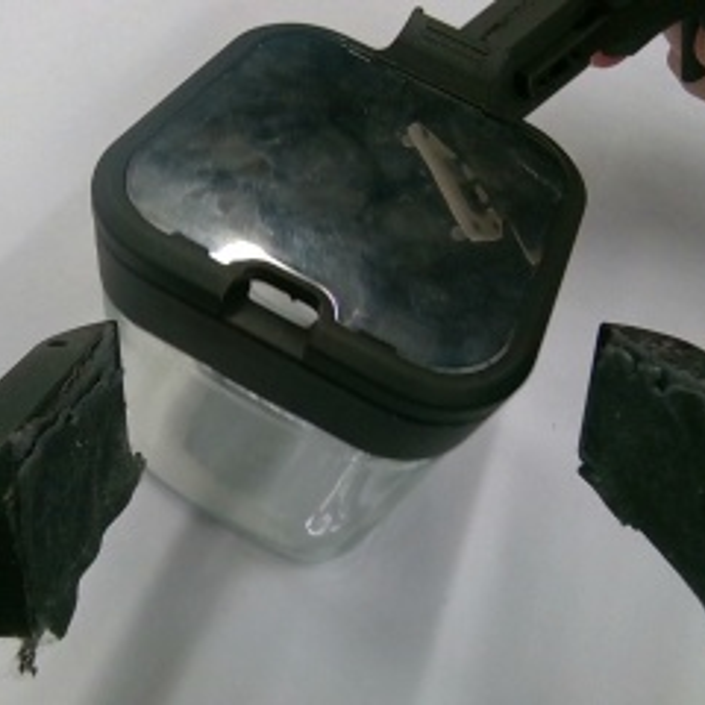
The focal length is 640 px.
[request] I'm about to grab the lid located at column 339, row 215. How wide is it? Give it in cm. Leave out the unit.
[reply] 7.7
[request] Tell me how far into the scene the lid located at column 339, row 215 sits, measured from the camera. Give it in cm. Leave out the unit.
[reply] 10.8
